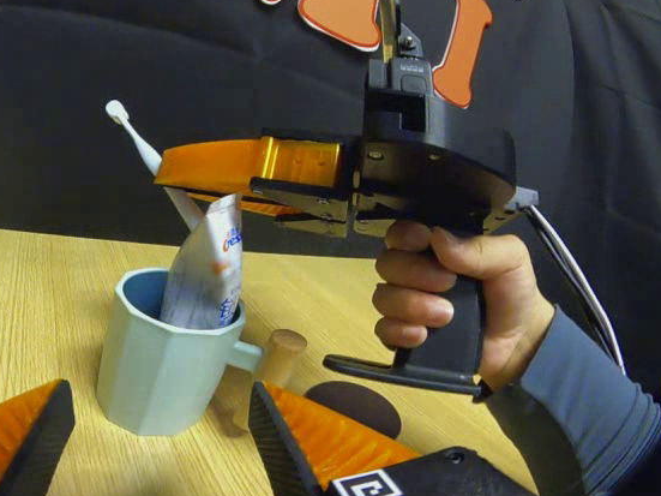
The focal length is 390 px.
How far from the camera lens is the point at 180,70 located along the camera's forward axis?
1.302 ft

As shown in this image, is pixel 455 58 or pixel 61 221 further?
pixel 455 58

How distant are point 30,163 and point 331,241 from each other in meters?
0.533

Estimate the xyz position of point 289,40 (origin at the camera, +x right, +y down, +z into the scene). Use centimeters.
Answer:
(-2.8, -31.7, 45.9)

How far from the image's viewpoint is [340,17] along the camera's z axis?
0.481 metres

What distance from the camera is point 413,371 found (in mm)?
175

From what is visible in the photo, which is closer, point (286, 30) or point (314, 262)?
point (286, 30)

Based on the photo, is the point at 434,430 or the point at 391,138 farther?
the point at 434,430

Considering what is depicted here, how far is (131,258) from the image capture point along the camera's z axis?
44.8 centimetres

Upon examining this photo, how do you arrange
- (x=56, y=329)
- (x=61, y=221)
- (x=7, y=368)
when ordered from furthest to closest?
(x=61, y=221), (x=56, y=329), (x=7, y=368)

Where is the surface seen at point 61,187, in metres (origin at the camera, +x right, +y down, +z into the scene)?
(-0.327, -0.086, 0.383)

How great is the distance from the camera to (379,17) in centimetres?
52.4

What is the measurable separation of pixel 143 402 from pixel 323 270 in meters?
0.476

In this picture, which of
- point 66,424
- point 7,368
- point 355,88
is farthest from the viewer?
point 355,88

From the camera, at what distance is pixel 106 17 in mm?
306

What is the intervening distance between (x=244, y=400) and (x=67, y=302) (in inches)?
8.06

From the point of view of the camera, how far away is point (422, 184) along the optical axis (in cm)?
16.5

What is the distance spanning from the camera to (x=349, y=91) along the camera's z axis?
22.17 inches

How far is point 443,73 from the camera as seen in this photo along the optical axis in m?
0.673

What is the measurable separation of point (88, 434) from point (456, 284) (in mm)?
241

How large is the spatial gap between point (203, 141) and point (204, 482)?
1.445 feet

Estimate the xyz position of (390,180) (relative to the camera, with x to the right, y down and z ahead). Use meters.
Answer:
(0.028, -0.032, 0.167)

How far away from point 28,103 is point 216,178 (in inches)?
12.96
